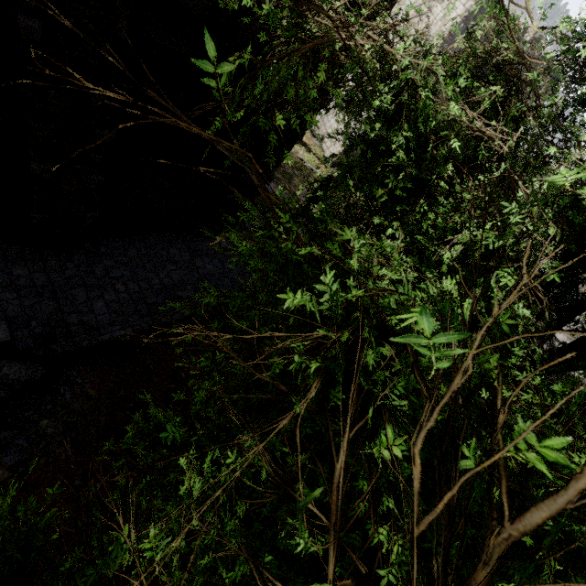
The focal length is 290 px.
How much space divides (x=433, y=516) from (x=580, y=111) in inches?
278

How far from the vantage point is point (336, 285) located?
1.21m

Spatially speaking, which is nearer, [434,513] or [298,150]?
[434,513]

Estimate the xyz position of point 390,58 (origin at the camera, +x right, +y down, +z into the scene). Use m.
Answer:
(0.97, -2.33, 2.91)

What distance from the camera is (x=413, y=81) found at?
278cm

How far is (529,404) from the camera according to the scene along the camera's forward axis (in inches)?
96.7

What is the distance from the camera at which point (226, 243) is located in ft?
38.1

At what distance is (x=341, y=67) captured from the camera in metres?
2.86

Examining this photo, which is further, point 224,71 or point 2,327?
point 2,327

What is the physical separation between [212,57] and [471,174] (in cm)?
370

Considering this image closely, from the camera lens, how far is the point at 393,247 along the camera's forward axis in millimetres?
2195

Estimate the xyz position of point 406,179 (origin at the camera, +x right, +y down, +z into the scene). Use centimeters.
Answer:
(123, -122, 317)

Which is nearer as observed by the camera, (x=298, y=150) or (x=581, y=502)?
(x=581, y=502)

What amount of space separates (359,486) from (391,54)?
392 centimetres

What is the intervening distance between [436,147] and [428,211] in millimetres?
1016

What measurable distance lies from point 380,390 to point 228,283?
9954mm

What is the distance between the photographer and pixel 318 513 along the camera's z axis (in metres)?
1.10

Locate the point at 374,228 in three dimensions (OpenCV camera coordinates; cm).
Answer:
(99, -79, 359)

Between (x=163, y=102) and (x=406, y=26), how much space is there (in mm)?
3689

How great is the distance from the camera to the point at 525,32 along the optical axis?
16.3m

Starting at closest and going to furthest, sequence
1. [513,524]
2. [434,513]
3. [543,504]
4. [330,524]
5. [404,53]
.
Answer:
[434,513] → [543,504] → [513,524] → [330,524] → [404,53]

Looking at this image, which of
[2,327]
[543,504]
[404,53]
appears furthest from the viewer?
[2,327]

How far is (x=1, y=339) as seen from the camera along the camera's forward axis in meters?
6.56
